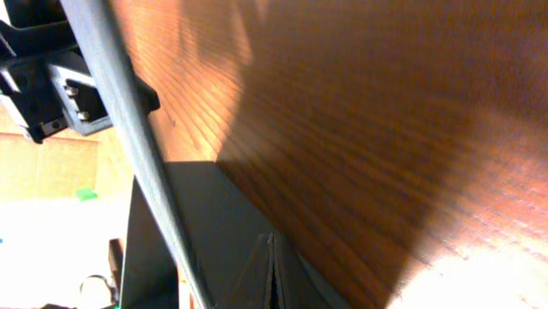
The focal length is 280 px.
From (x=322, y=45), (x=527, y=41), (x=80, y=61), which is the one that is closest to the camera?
(x=527, y=41)

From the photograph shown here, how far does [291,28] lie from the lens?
0.202 meters

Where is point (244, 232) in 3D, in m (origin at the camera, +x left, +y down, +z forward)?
(0.022, 0.058, 0.210)

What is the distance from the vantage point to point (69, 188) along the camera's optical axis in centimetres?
89.2

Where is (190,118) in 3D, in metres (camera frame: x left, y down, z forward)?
(0.101, -0.044, 0.338)

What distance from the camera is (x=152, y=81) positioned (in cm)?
44.9

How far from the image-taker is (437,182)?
13.0cm

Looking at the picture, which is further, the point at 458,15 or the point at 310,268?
the point at 310,268

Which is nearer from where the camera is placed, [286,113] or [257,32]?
[286,113]

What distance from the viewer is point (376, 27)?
0.151 metres

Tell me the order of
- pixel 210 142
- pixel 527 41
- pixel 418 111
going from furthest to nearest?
pixel 210 142 → pixel 418 111 → pixel 527 41

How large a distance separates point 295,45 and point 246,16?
0.242ft

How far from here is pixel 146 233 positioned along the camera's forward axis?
271mm

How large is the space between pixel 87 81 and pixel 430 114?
8.82 inches

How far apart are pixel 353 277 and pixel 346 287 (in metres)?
0.010

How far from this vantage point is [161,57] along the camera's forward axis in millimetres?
414

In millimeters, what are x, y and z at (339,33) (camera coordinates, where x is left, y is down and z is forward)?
(-40, -75, 170)

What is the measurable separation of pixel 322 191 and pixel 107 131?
0.761 meters

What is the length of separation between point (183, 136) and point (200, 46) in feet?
0.369

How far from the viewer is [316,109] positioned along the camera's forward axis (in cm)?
18.5

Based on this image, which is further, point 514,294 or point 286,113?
point 286,113

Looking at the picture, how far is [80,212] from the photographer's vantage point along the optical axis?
36.83 inches

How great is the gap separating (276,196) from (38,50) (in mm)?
211
